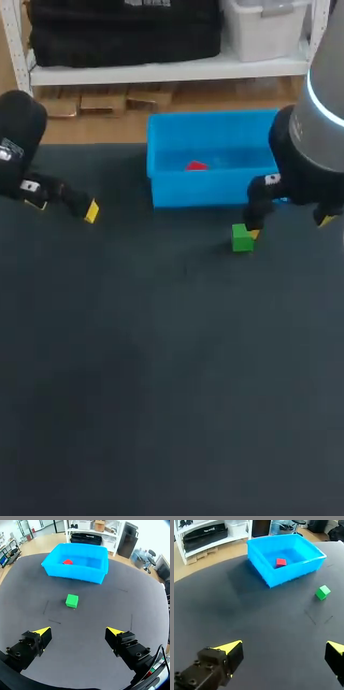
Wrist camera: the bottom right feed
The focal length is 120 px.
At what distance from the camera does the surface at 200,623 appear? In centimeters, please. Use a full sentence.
The distance between the lens and the surface at 200,623 is 26.2 cm.
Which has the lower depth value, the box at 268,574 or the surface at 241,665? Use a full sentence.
Of the box at 268,574 and the surface at 241,665, the one in front from the camera's view is the surface at 241,665.
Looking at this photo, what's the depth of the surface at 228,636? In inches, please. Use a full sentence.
Along the camera's viewing axis, the surface at 228,636 is 9.9 in out.
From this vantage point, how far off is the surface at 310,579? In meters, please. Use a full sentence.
The depth of the surface at 310,579 is 0.349 m.
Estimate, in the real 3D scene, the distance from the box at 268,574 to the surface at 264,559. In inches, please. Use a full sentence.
distance from the box at 268,574 to the surface at 264,559 is roughly 1.6 in
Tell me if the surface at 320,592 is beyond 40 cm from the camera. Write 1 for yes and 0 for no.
0
